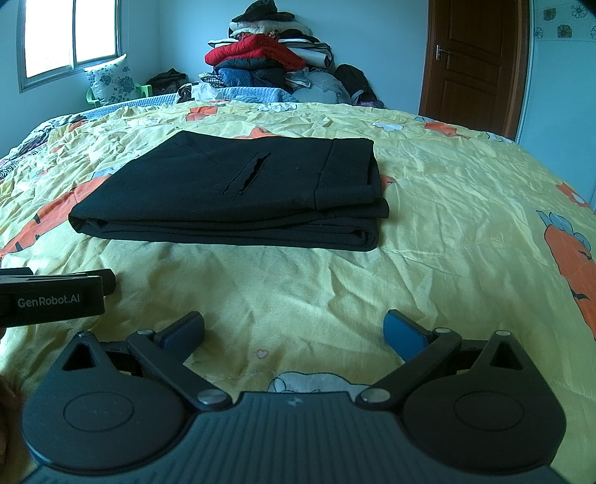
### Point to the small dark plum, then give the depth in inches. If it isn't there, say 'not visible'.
not visible

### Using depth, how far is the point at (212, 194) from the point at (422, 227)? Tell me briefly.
Approximately 6.8 inches.

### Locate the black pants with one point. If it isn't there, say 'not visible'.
(231, 189)

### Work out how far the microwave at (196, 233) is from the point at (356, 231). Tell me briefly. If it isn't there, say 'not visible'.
not visible

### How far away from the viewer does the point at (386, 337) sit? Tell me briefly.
The camera is 5.3 inches from the point at (386, 337).

